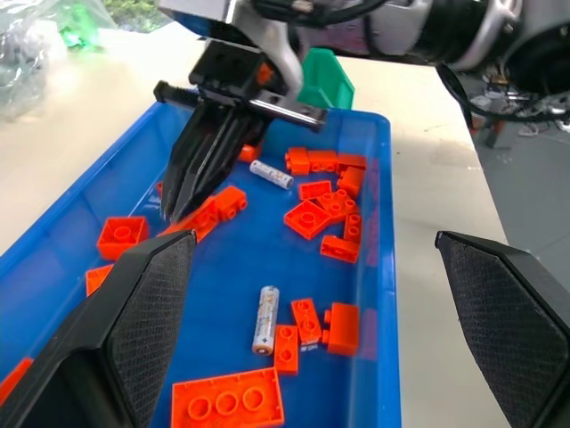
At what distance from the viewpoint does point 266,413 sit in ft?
0.611

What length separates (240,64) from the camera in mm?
202

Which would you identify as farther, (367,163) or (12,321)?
(367,163)

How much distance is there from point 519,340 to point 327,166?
0.302 meters

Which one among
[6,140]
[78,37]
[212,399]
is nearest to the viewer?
[212,399]

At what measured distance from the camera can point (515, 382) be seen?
2.59 inches

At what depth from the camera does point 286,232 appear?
30.3cm

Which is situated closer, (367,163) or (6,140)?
(367,163)

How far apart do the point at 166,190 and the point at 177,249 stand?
149mm

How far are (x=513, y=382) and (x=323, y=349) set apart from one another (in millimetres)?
173

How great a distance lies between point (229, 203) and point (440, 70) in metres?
0.212

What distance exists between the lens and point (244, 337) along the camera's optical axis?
0.773ft

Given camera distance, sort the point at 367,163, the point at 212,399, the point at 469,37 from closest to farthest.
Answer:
the point at 212,399 < the point at 469,37 < the point at 367,163

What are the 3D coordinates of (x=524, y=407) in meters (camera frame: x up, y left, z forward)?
(-0.035, -0.043, 0.062)

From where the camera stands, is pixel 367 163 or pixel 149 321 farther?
pixel 367 163

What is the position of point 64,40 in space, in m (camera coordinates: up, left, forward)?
(0.326, 0.410, 0.639)

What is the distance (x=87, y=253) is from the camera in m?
0.262

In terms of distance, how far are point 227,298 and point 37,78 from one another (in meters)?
0.458

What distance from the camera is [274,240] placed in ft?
0.972

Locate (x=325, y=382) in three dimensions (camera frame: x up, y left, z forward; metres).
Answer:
(-0.102, -0.024, 0.214)

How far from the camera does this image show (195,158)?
0.699 ft

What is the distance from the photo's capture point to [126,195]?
0.303 metres

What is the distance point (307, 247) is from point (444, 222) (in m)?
0.135
